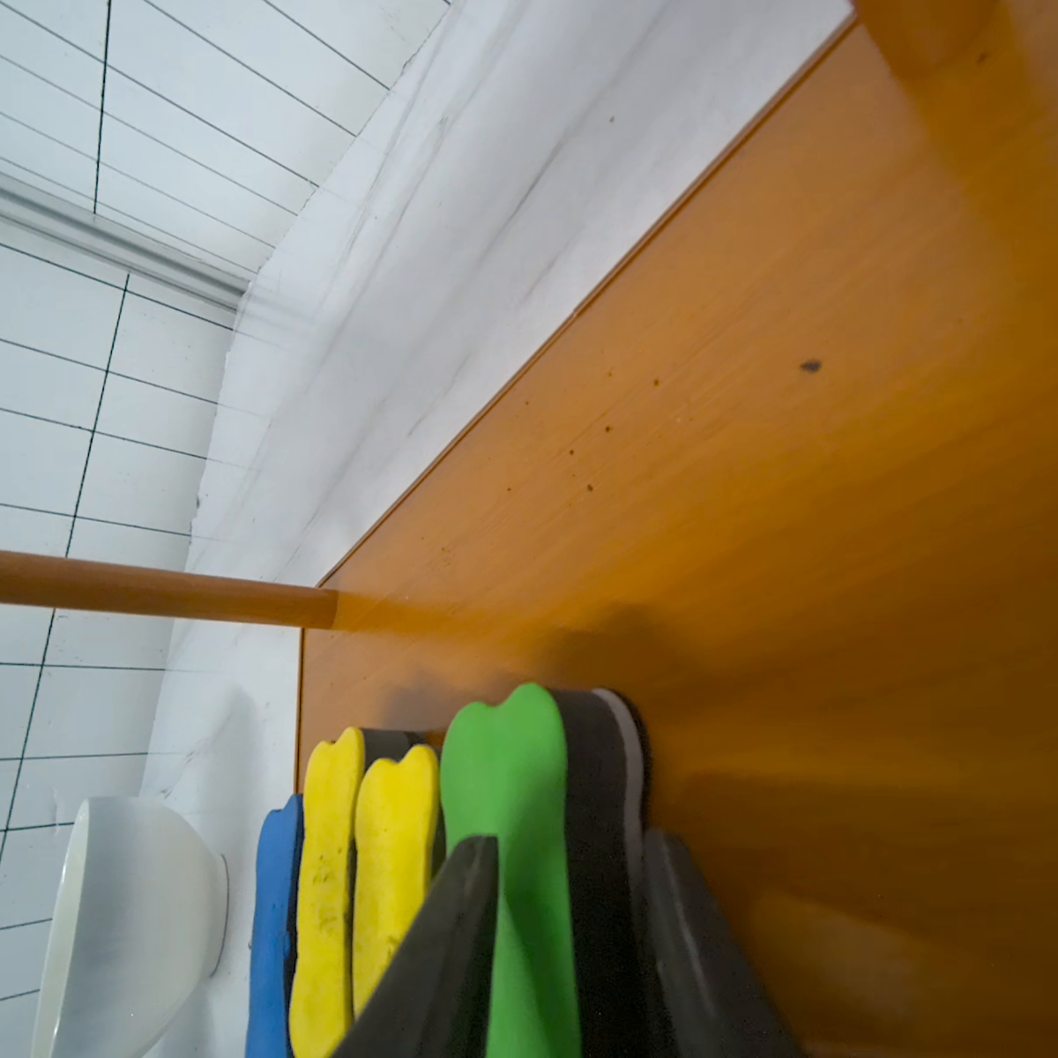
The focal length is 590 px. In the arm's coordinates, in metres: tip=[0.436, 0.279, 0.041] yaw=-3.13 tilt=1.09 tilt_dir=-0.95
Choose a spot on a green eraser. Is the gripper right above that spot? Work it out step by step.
Green eraser: pixel (505, 778)
Spot straight below the gripper: (572, 867)
Offset right in the picture ≈ -0.010 m
Offset up in the picture ≈ 0.012 m
Picture right, in the arm's axes = (cos(yaw), sin(yaw)) = (cos(-3.13), sin(-3.13)) = (-1.000, -0.012)
Picture up, in the arm's axes = (-sin(yaw), cos(yaw)) = (0.012, -1.000)
Move = offset right * picture right + offset up * picture up = -0.010 * (-1.000, -0.012) + 0.012 * (0.012, -1.000) = (0.010, -0.012) m
Goal = tip + move = (0.436, 0.279) + (0.010, -0.012) = (0.446, 0.267) m
Length of the move = sqrt(0.010^2 + (-0.012)^2) = 0.016 m
Lined up (within 0.02 m)? 0.016 < 0.02, so yes
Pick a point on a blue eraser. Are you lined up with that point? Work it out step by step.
Blue eraser: pixel (271, 914)
Spot straight below the gripper: (572, 867)
Offset right in the picture ≈ -0.124 m
Offset up in the picture ≈ -0.025 m
Picture right, in the arm's axes = (cos(yaw), sin(yaw)) = (cos(-3.13), sin(-3.13)) = (-1.000, -0.012)
Picture up, in the arm's axes = (-sin(yaw), cos(yaw)) = (0.012, -1.000)
Move = offset right * picture right + offset up * picture up = -0.124 * (-1.000, -0.012) + (-0.025) * (0.012, -1.000) = (0.124, 0.026) m
Goal = tip + move = (0.436, 0.279) + (0.124, 0.026) = (0.560, 0.305) m
Length of the move = sqrt(0.124^2 + 0.026^2) = 0.127 m
Lined up (within 0.02 m)? 0.127 >= 0.02, so no
